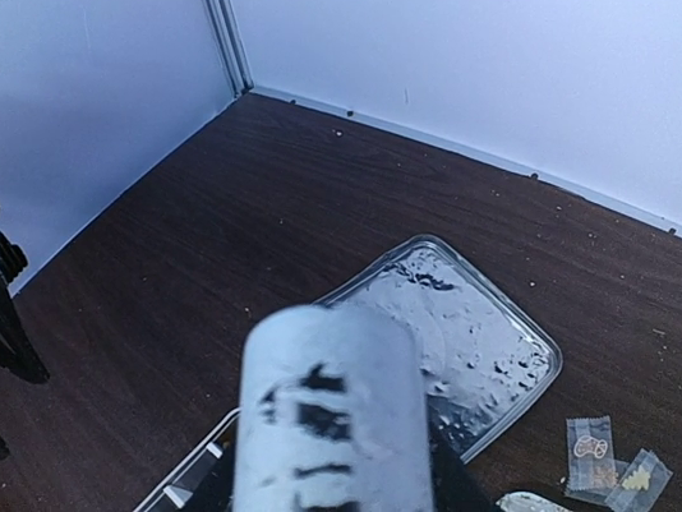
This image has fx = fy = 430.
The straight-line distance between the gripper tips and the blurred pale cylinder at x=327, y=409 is 31 mm.
